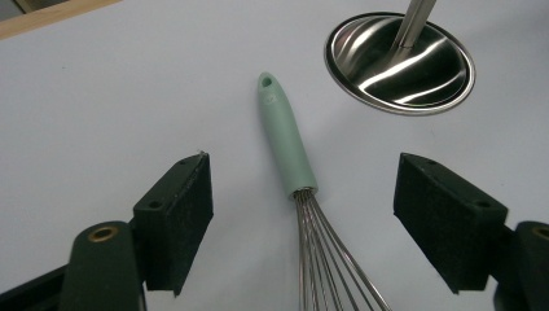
The whisk located at <336, 287> needs to end up where the mint-green handle located at <275, 108> is; how far left/right, up/down and forward/back should it go by the camera's axes? Report lengths in cm.
left: 3.7, up: 11.8 and forward: 4.7
Quick check: is the mint-green handle more than 4 cm wide? (Y/N)
N.
